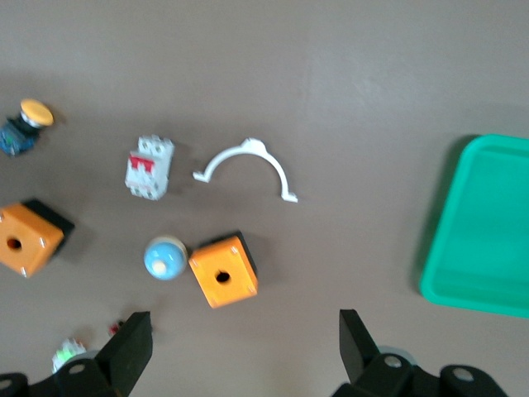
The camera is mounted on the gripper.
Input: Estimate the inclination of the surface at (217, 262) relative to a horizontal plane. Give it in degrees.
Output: 2 deg
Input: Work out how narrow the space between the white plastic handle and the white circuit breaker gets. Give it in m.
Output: 0.032 m
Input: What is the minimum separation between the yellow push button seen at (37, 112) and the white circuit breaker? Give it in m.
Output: 0.135 m
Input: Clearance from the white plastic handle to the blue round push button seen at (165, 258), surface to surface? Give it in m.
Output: 0.103 m
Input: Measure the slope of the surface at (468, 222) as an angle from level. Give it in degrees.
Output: 0 deg
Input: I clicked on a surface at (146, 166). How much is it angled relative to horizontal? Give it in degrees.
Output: 4 deg
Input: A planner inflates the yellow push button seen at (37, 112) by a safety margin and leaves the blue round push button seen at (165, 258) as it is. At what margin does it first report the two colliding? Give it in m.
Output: 0.216 m
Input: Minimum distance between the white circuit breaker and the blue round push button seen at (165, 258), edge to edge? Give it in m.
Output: 0.073 m
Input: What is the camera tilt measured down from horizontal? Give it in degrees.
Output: 74 deg
